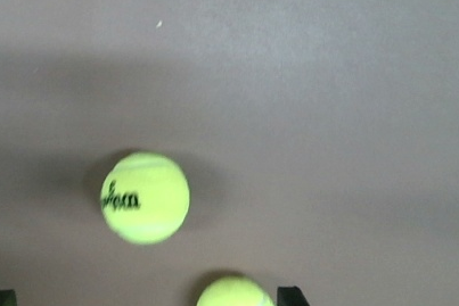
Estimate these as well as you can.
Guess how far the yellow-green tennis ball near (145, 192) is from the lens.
31.3 cm
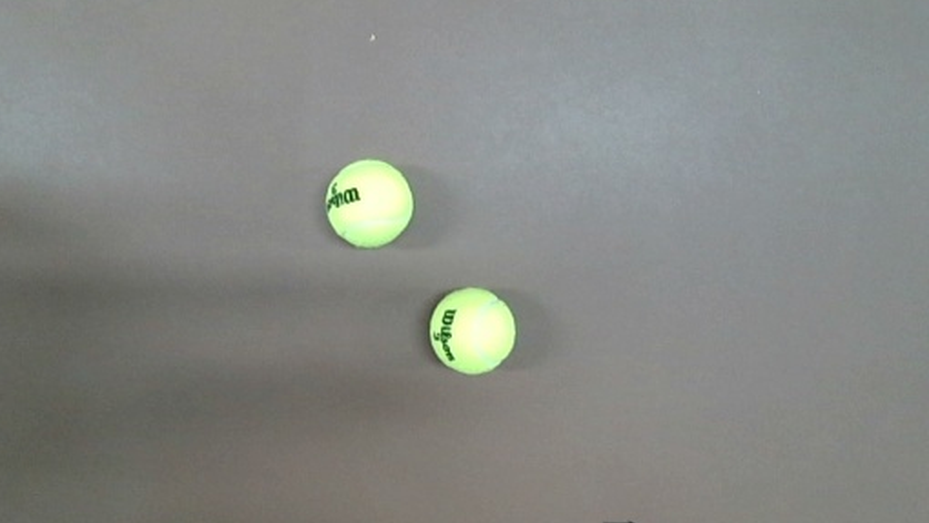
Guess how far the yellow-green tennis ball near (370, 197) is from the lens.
52.7 cm
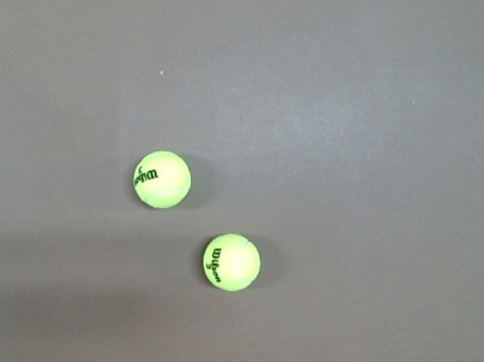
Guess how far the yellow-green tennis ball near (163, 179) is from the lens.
55.9 cm
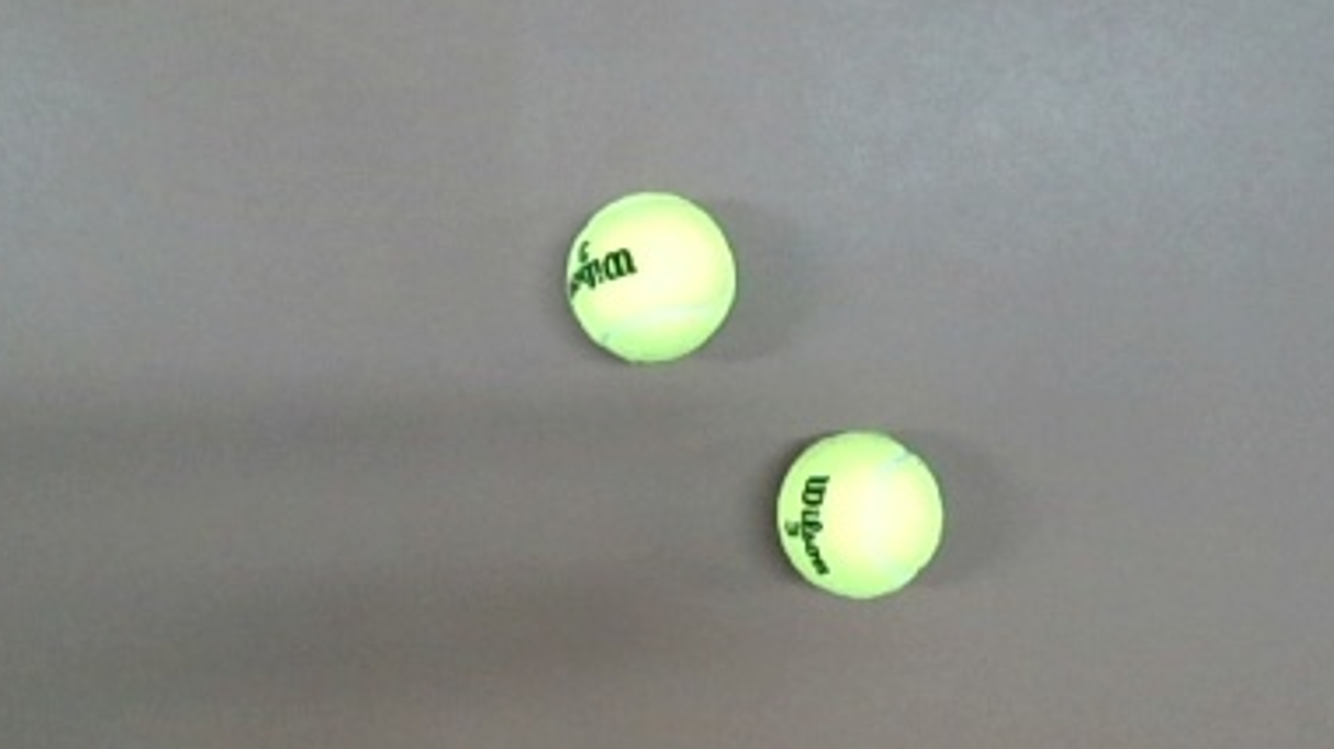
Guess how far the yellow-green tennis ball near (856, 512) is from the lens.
53.7 cm
